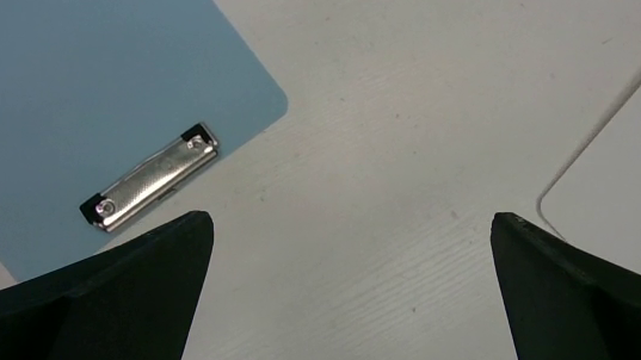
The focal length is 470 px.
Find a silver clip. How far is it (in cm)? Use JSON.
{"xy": [150, 182], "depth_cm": 32.2}
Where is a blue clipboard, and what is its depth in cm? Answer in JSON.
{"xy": [103, 57], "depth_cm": 32.6}
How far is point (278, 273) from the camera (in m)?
0.334
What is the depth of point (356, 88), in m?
0.356
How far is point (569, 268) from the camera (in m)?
0.095
